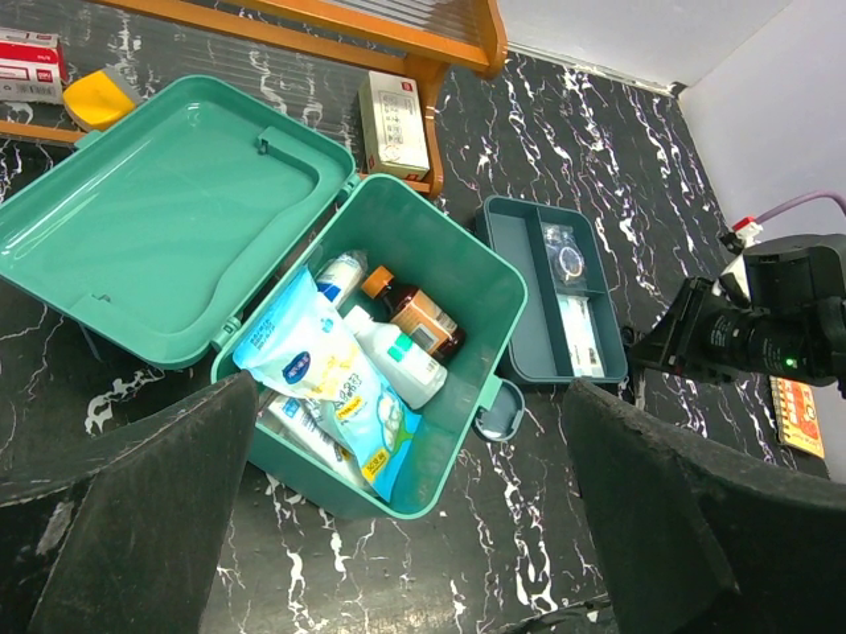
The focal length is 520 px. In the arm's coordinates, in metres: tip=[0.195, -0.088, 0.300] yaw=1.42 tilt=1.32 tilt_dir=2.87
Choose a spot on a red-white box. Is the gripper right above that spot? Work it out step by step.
Red-white box: pixel (33, 71)
Where the gripper would land: (244, 486)
Gap right in the image ≈ -0.208 m
Gap up in the image ≈ 0.294 m
Image right, in the arm's axes = (cos(yaw), sin(yaw)) = (cos(1.42), sin(1.42)) = (0.150, 0.989)
Image up, in the arm's axes = (-sin(yaw), cos(yaw)) = (-0.989, 0.150)
Move = gap right × image right + gap up × image up = -0.208 × (0.150, 0.989) + 0.294 × (-0.989, 0.150) = (-0.322, -0.162) m
Target = tip + move = (0.195, -0.088) + (-0.322, -0.162) = (-0.127, -0.250) m
Distance to move = √((-0.322)² + (-0.162)²) = 0.360 m
Lined up (within 0.02 m)? 0.360 ≥ 0.02, so no
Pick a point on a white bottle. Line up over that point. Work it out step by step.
White bottle: pixel (415, 375)
Where the gripper would land: (244, 486)
Gap right in the image ≈ 0.119 m
Gap up in the image ≈ 0.091 m
Image right, in the arm's axes = (cos(yaw), sin(yaw)) = (cos(1.42), sin(1.42)) = (0.150, 0.989)
Image up, in the arm's axes = (-sin(yaw), cos(yaw)) = (-0.989, 0.150)
Move = gap right × image right + gap up × image up = 0.119 × (0.150, 0.989) + 0.091 × (-0.989, 0.150) = (-0.072, 0.131) m
Target = tip + move = (0.195, -0.088) + (-0.072, 0.131) = (0.123, 0.043) m
Distance to move = √((-0.072)² + 0.131²) = 0.149 m
Lined up to begin with (within 0.02 m)? 0.149 ≥ 0.02, so no
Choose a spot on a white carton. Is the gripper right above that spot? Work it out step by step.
White carton: pixel (394, 138)
Where the gripper would land: (244, 486)
Gap right in the image ≈ 0.094 m
Gap up in the image ≈ 0.341 m
Image right, in the arm's axes = (cos(yaw), sin(yaw)) = (cos(1.42), sin(1.42)) = (0.150, 0.989)
Image up, in the arm's axes = (-sin(yaw), cos(yaw)) = (-0.989, 0.150)
Move = gap right × image right + gap up × image up = 0.094 × (0.150, 0.989) + 0.341 × (-0.989, 0.150) = (-0.323, 0.144) m
Target = tip + move = (0.195, -0.088) + (-0.323, 0.144) = (-0.128, 0.056) m
Distance to move = √((-0.323)² + 0.144²) = 0.354 m
Lined up (within 0.02 m)? 0.354 ≥ 0.02, so no
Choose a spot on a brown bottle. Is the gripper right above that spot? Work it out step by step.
Brown bottle: pixel (415, 313)
Where the gripper would land: (244, 486)
Gap right in the image ≈ 0.118 m
Gap up in the image ≈ 0.147 m
Image right, in the arm's axes = (cos(yaw), sin(yaw)) = (cos(1.42), sin(1.42)) = (0.150, 0.989)
Image up, in the arm's axes = (-sin(yaw), cos(yaw)) = (-0.989, 0.150)
Move = gap right × image right + gap up × image up = 0.118 × (0.150, 0.989) + 0.147 × (-0.989, 0.150) = (-0.128, 0.139) m
Target = tip + move = (0.195, -0.088) + (-0.128, 0.139) = (0.067, 0.051) m
Distance to move = √((-0.128)² + 0.139²) = 0.189 m
Lined up (within 0.02 m)? 0.189 ≥ 0.02, so no
